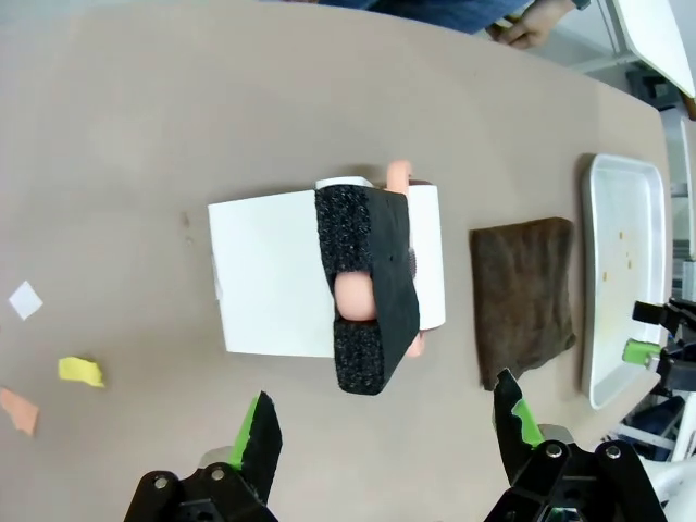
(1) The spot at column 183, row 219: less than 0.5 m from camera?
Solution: yes
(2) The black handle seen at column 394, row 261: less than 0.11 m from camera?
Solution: no
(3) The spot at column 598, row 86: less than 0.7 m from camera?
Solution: yes
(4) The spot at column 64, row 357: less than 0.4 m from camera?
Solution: yes
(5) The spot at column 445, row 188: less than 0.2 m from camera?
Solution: no
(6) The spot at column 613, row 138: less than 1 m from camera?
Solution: yes
